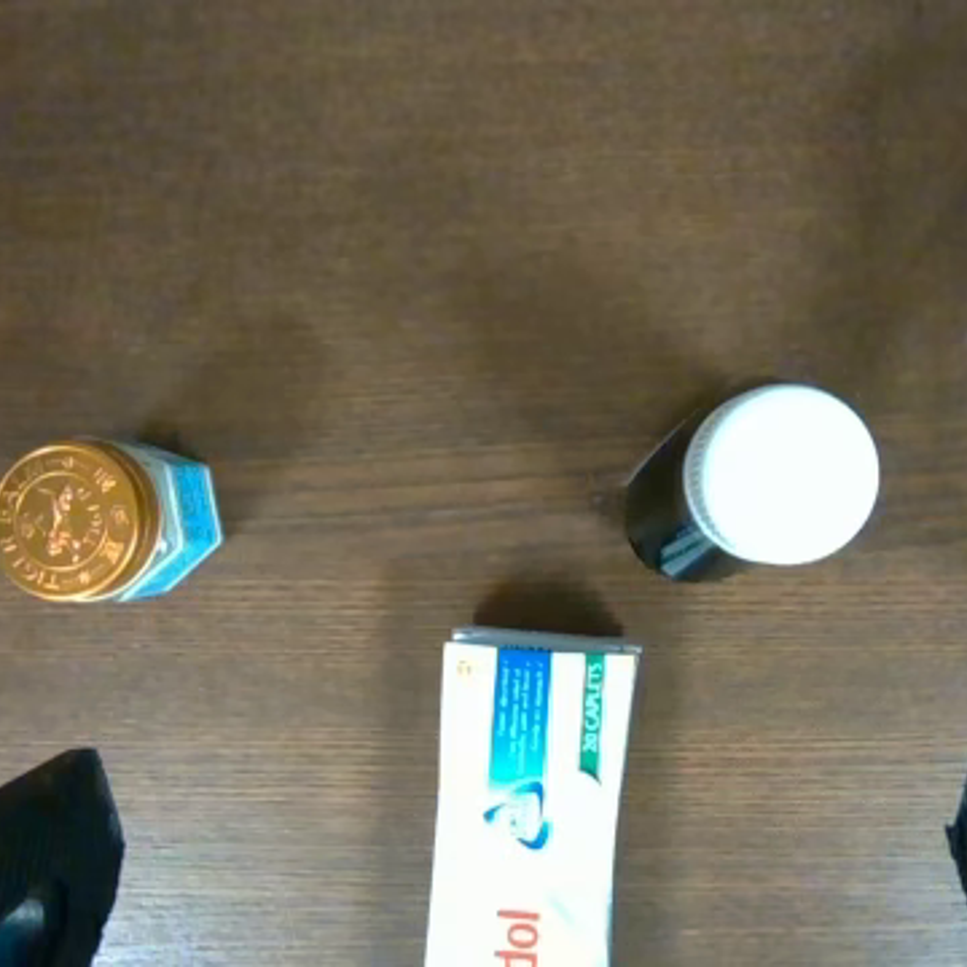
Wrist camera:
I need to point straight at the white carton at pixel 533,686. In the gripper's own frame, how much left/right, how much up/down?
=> 0.3 cm to the left and 7.2 cm down
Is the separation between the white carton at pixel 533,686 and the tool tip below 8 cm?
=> no
